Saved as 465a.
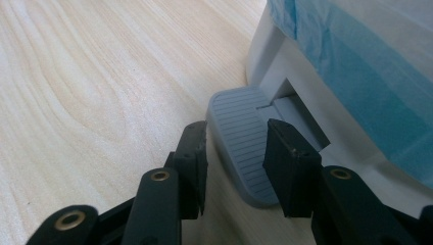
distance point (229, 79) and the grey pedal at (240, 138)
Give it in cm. about 6.7 cm
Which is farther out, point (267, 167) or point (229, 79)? point (229, 79)
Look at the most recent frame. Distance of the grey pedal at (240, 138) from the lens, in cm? about 9.9 cm
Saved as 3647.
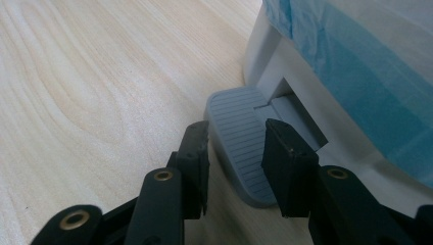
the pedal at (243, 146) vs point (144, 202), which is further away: the pedal at (243, 146)
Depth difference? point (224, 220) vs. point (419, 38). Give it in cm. about 6.0 cm
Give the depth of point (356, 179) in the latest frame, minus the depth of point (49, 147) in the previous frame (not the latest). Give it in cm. -3.9 cm
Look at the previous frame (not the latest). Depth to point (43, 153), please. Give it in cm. about 10.1 cm
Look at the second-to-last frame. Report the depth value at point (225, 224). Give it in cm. about 10.4 cm
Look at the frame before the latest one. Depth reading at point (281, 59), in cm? about 11.8 cm
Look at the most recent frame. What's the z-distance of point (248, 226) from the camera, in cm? about 10.6 cm
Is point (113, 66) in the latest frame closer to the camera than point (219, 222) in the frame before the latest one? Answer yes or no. no
